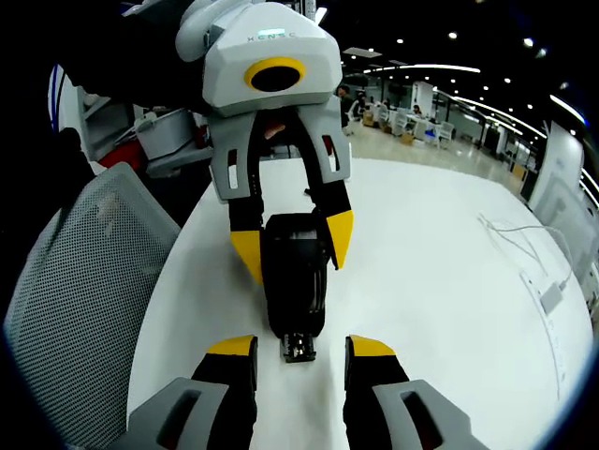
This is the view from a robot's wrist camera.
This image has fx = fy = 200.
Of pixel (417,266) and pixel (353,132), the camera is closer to pixel (417,266).
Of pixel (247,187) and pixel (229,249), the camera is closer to pixel (247,187).
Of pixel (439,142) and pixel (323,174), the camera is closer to pixel (323,174).
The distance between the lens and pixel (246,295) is 7.6 inches.
